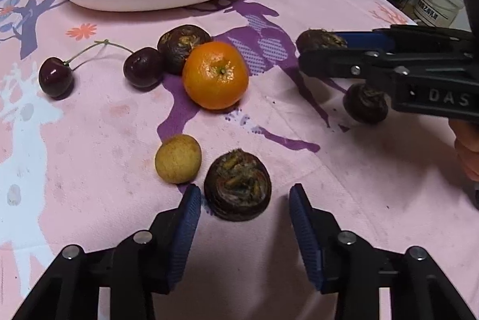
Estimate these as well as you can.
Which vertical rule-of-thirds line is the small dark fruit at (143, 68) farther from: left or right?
Right.
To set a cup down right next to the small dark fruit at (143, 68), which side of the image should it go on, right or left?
Left.
